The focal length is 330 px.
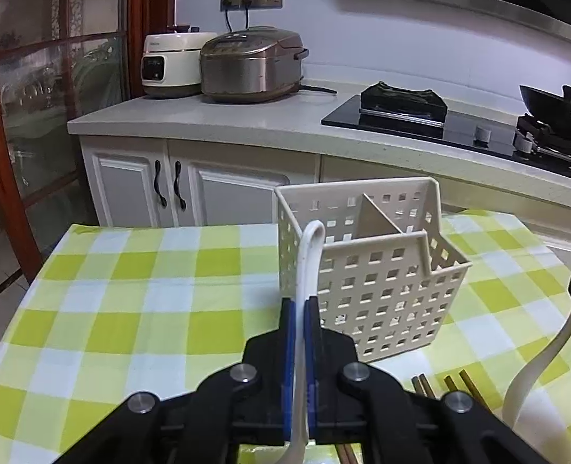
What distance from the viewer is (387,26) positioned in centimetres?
91.1

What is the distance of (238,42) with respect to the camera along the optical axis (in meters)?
0.763

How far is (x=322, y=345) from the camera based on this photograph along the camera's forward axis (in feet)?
0.302

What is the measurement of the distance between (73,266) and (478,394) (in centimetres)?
50.4

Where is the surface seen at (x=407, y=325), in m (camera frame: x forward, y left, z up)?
(0.262, -0.104, -0.081)

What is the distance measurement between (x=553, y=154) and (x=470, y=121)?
0.266 metres

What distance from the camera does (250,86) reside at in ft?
2.675

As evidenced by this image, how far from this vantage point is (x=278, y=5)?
0.989 m

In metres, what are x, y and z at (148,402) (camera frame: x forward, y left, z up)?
(0.067, 0.033, -0.041)

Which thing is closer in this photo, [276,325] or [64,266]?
[276,325]

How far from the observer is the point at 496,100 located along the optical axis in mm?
894

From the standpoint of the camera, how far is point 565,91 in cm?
58.6

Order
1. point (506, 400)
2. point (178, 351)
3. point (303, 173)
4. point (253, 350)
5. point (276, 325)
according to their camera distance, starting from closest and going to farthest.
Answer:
point (253, 350)
point (506, 400)
point (178, 351)
point (276, 325)
point (303, 173)

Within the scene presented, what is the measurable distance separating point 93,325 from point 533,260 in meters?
0.617

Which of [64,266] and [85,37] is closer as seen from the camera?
[64,266]

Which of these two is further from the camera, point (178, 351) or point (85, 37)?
point (85, 37)

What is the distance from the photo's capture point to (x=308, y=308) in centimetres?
11.2

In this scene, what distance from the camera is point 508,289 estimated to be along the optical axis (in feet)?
1.186

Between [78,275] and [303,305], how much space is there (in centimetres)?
38.3

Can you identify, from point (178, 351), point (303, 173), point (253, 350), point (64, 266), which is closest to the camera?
point (253, 350)

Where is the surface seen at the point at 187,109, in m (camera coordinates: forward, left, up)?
(0.808, 0.263, 0.323)

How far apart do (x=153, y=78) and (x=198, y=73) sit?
0.151 metres

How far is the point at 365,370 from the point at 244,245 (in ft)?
1.220
